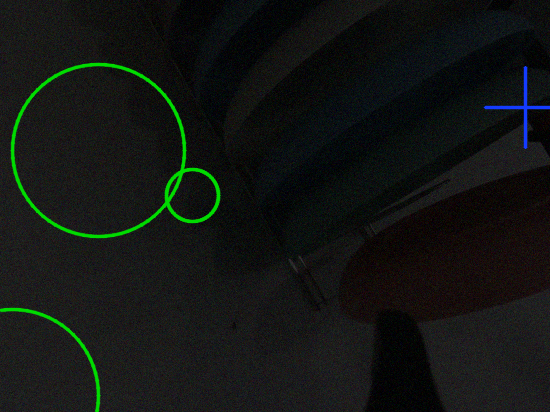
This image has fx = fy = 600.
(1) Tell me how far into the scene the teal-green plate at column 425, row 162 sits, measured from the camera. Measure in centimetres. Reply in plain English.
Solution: The teal-green plate at column 425, row 162 is at a depth of 28.3 cm.
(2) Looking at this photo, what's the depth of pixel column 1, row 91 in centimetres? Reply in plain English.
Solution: From where the picture was taken, pixel column 1, row 91 is about 35.3 cm away.
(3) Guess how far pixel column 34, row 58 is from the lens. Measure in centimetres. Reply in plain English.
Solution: The depth of pixel column 34, row 58 is 37.2 cm.
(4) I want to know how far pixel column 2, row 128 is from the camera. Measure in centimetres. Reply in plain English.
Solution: Pixel column 2, row 128 appears at a camera distance of 34.6 cm.
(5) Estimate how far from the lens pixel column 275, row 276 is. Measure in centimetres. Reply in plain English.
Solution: In this image, the depth of pixel column 275, row 276 is roughly 42.0 cm.
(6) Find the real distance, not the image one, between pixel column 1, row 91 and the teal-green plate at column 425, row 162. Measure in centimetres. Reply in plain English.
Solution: The distance of pixel column 1, row 91 from the teal-green plate at column 425, row 162 is about 24.0 cm.
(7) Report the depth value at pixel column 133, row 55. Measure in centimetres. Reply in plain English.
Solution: In camera coordinates, pixel column 133, row 55 has a depth of 41.7 cm.
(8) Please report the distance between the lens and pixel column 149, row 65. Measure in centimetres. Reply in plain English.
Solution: The z-distance from the camera to pixel column 149, row 65 is 42.2 cm.
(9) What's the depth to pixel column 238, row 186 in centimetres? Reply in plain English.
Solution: The camera depth at pixel column 238, row 186 is 42.8 cm.
